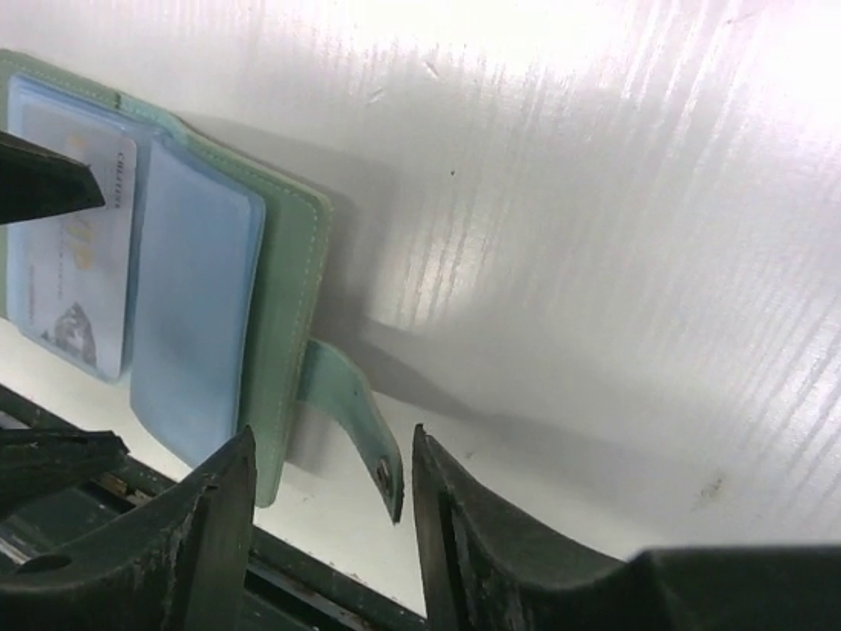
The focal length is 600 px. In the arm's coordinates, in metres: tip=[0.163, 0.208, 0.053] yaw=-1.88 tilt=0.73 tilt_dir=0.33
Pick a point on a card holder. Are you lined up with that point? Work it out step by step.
Card holder: pixel (219, 353)
Spot straight below the gripper: (360, 429)
Offset right in the picture ~ -0.043 m
Offset up in the picture ~ 0.018 m
Picture right, in the arm's axes = (cos(yaw), sin(yaw)) = (cos(-1.88), sin(-1.88)) = (-0.304, -0.953)
Picture up, in the arm's axes = (-sin(yaw), cos(yaw)) = (0.953, -0.304)
Move = offset right * picture right + offset up * picture up = -0.043 * (-0.304, -0.953) + 0.018 * (0.953, -0.304) = (0.030, 0.036) m
New position = tip + move = (0.163, 0.208) + (0.030, 0.036) = (0.193, 0.244) m
Length of the move = sqrt(0.030**2 + 0.036**2) = 0.047 m
Lined up (within 0.02 m)? 0.047 >= 0.02, so no
